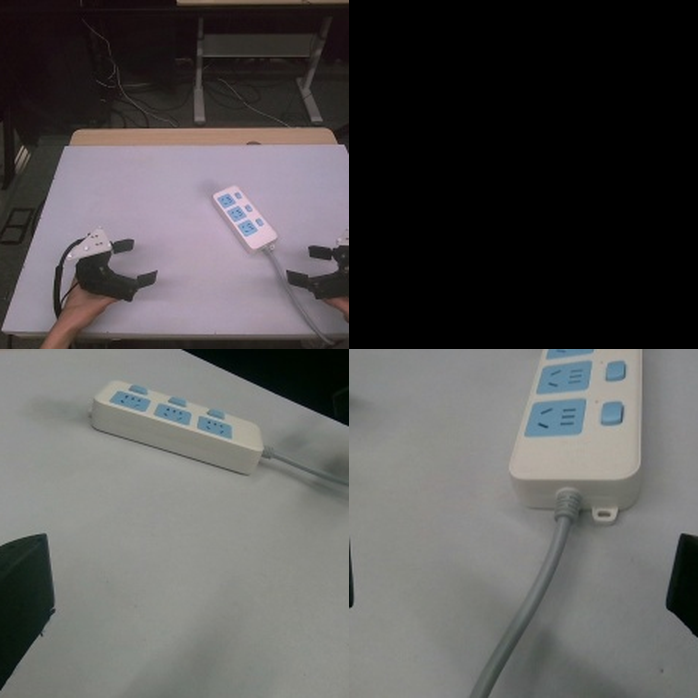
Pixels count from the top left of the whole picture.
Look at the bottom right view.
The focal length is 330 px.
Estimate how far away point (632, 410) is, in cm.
18.7
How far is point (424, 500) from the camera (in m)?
0.24
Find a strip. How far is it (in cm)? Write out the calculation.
Position in the image: (576, 419)
Edges: (520, 430), (639, 430)
Apparent size = 639 - 520 = 119 px
Real size: about 6.8 cm
Depth = focal length * real size / apparent size = 330 * 6.8 / 119 = 18.9 cm
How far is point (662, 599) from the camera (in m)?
0.15
